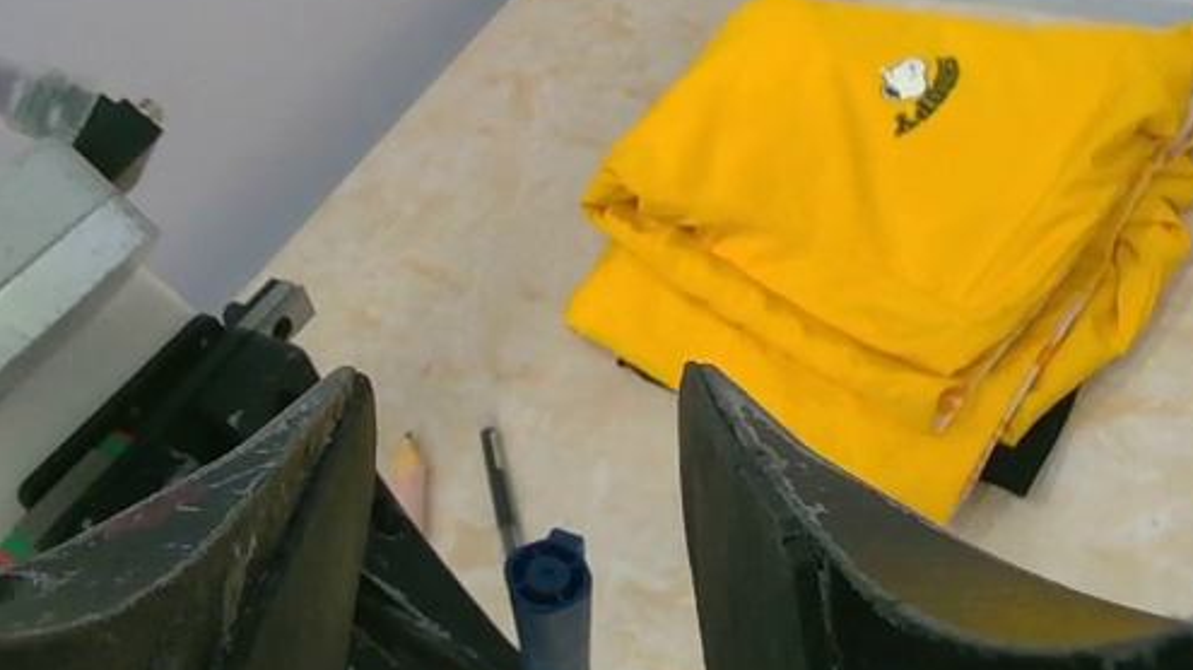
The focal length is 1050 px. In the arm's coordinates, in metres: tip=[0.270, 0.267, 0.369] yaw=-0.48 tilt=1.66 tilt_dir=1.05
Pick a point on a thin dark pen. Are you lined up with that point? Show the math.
Thin dark pen: pixel (500, 488)
Spot straight below the gripper: below the picture
Gap right in the picture ~ -0.171 m
Gap up in the picture ~ 0.228 m
Picture right, in the arm's axes = (cos(yaw), sin(yaw)) = (cos(-0.48), sin(-0.48)) = (0.887, -0.462)
Picture up, in the arm's axes = (-sin(yaw), cos(yaw)) = (0.462, 0.887)
Move = gap right * picture right + gap up * picture up = -0.171 * (0.887, -0.462) + 0.228 * (0.462, 0.887) = (-0.046, 0.281) m
New position = tip + move = (0.270, 0.267) + (-0.046, 0.281) = (0.224, 0.548) m
Length of the move = sqrt((-0.046)**2 + 0.281**2) = 0.285 m
Lined up (within 0.02 m)? 0.285 >= 0.02, so no
